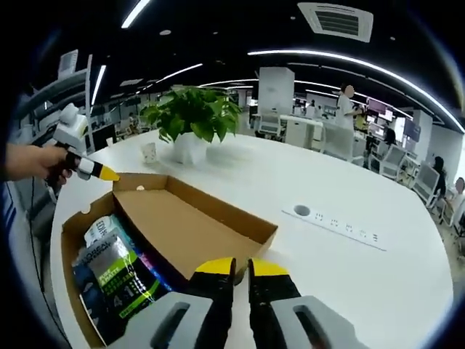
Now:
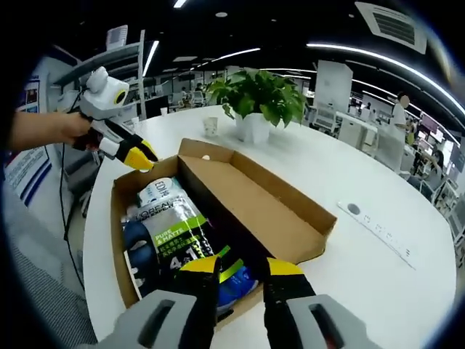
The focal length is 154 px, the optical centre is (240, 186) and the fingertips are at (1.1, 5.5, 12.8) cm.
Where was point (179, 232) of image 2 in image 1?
[116, 271]
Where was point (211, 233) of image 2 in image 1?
[143, 269]
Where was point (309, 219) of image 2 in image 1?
[248, 233]
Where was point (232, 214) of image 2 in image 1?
[154, 248]
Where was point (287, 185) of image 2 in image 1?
[222, 203]
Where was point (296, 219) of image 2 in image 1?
[234, 236]
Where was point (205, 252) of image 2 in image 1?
[139, 288]
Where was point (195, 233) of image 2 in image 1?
[130, 269]
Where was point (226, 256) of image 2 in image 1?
[157, 289]
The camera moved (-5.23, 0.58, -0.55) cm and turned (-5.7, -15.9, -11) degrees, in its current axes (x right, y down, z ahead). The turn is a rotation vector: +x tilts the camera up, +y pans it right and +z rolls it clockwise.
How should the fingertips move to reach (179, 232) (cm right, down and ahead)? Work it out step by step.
In image 1: (116, 271)
Lens distortion: too large to triangulate
Depth by eye ≈ 17.5 cm
Right of the camera ≈ -7.7 cm
Down from the camera ≈ 5.7 cm
From the fingertips = (right, down, depth) - fingertips = (-7.7, 5.7, 17.5) - (1.1, 5.5, 12.8) = (-8.8, 0.2, 4.7) cm
If I closed now, would that point be between the fingertips? no
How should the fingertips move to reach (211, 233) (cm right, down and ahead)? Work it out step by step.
In image 1: (143, 269)
Lens distortion: too large to triangulate
Depth by eye ≈ 17.8 cm
Right of the camera ≈ -3.5 cm
Down from the camera ≈ 5.7 cm
From the fingertips = (right, down, depth) - fingertips = (-3.5, 5.7, 17.8) - (1.1, 5.5, 12.8) = (-4.6, 0.2, 5.0) cm
If I closed now, would that point be between the fingertips? no
